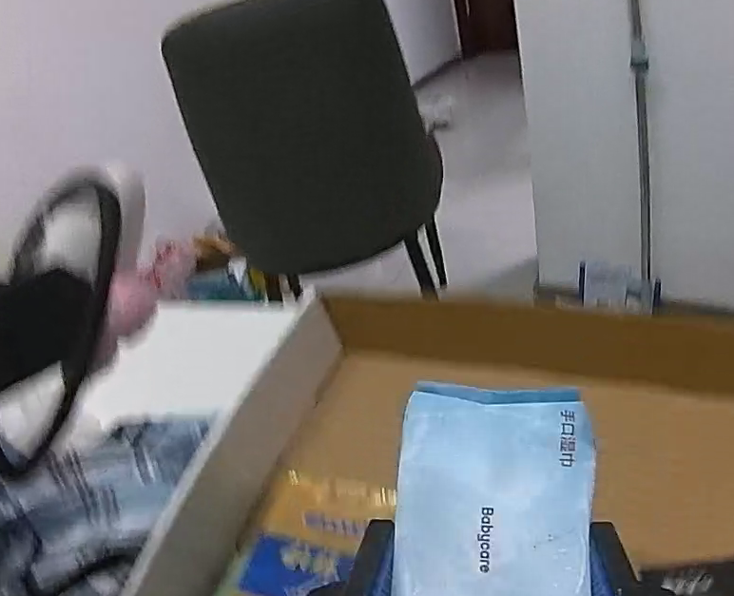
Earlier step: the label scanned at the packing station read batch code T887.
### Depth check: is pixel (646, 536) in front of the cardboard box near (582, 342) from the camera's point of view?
Yes

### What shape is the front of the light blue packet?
Roughly rectangular

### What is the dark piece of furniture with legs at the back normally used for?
Sitting on

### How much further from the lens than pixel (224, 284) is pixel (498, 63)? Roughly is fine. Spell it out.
Seventy-five inches

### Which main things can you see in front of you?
A packet, a box, a chair, plaid fabric and a blurry black loop

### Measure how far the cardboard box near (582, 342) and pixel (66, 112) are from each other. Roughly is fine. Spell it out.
Seventy inches

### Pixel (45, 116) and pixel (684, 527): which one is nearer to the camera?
Pixel (684, 527)

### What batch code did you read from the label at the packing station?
The batch code was T887.

